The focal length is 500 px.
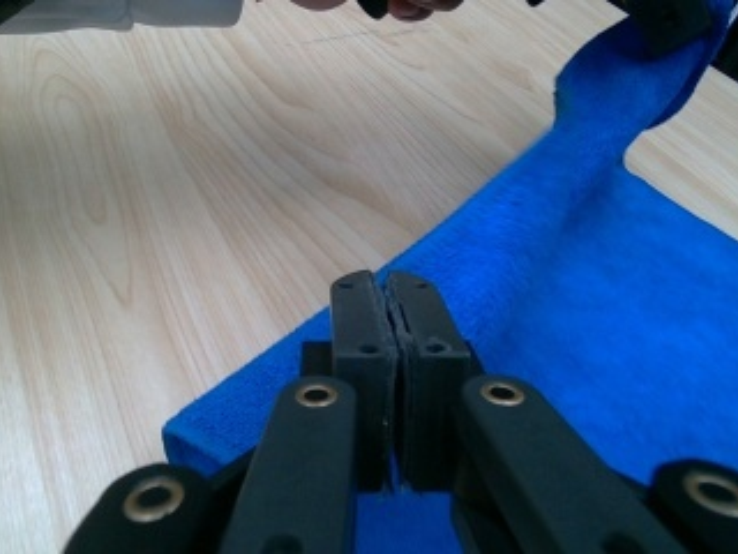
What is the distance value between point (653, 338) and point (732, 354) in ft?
0.121

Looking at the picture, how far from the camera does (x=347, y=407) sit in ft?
0.216

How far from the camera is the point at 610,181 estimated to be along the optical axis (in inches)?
11.81

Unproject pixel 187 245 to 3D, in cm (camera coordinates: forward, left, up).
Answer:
(22.2, 8.2, 1.4)

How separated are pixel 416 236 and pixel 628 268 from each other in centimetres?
10.9

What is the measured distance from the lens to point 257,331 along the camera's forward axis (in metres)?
0.202

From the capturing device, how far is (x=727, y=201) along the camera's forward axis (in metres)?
0.312

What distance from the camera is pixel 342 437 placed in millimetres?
60

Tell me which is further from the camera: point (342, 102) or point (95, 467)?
point (342, 102)

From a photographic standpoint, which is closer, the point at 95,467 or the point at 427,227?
the point at 95,467

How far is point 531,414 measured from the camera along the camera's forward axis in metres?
0.066

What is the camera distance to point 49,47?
0.969ft

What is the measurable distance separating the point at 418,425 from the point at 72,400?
150mm

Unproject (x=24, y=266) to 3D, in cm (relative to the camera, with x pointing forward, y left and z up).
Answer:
(20.1, 14.5, 0.4)

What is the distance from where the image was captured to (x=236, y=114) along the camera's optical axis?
11.22 inches

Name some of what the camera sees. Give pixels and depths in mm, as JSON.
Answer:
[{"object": "blue cloth", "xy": [660, 324], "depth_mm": 242}]

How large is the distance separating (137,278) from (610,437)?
0.664 feet

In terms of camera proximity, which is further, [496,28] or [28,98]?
[496,28]
